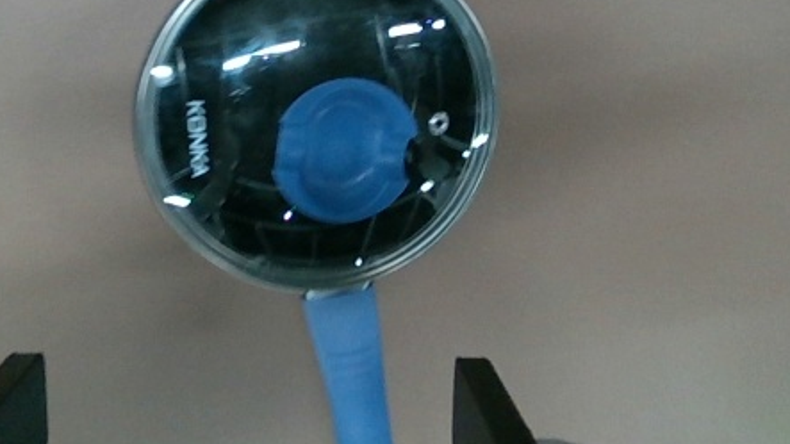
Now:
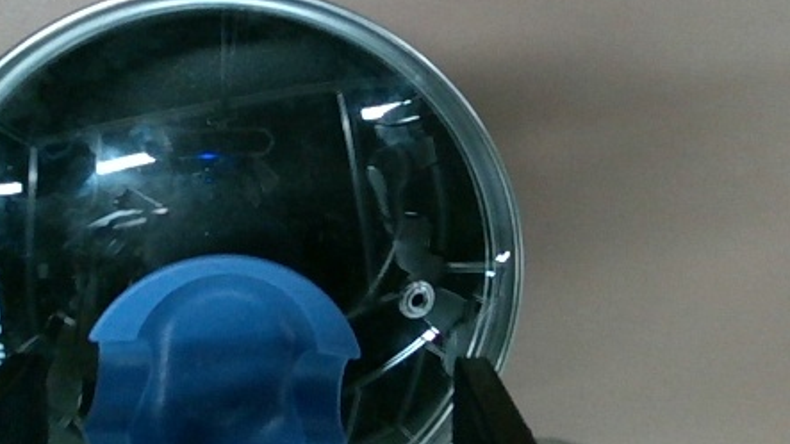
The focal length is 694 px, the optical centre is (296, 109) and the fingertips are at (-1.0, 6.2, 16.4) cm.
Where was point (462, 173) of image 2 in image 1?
[460, 58]
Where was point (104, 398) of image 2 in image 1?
[287, 152]
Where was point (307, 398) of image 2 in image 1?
[389, 150]
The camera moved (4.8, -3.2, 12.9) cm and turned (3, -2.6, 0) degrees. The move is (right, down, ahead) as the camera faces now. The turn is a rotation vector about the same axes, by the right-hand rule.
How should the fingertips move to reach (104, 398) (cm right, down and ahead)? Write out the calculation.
Match in image 1: (287, 152)
Lens distortion: small
With the camera's turn undone = (287, 152) rotated by (-3, 2.6, 0) degrees = (319, 189)
Shift in x = 319 - 104 = 215 px
Pixels from centre = 319 - 296 = 23 px
Depth = (focal length * move right - pixels from centre * move ahead) / shift = (694 * 4.8 - 23 * 12.9) / 215 = (3331.2 - 296.7) / 215 = 3034.5 / 215 = 14.1 cm
Right of the camera = (x - centre x) * depth / focal length = (104 - 296) * 14.1 / 694 = -3.9 cm
Down from the camera = (y - centre y) * depth / focal length = (398 - 109) * 14.1 / 694 = 5.9 cm
Offset = (right, down, depth) - fingertips = (-3.9, 5.9, 14.1) - (-1.0, 6.2, 16.4) = (-2.9, -0.3, -2.3) cm
Between the fingers? maybe
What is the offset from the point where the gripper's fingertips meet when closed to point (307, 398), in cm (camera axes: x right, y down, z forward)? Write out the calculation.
Match in image 1: (389, 150)
Lens distortion: small
With the camera's turn undone = (389, 150) rotated by (-3, 2.6, 0) degrees = (422, 187)
Shift in y = 187 - 398 = -211 px
Pixels from centre = 187 - 109 = 78 px
Depth = (focal length * move down - pixels from centre * move ahead) / shift = (694 * (-3.2) - 78 * 12.9) / (-211) = (-2220.8 - 1006.2) / (-211) = -3227 / (-211) = 15.3 cm
Right of the camera = (x - centre x) * depth / focal length = (307 - 296) * 15.3 / 694 = 0.2 cm
Down from the camera = (y - centre y) * depth / focal length = (398 - 109) * 15.3 / 694 = 6.4 cm
Offset = (right, down, depth) - fingertips = (0.2, 6.4, 15.3) - (-1.0, 6.2, 16.4) = (1.2, 0.2, -1.1) cm
Between the fingers? yes
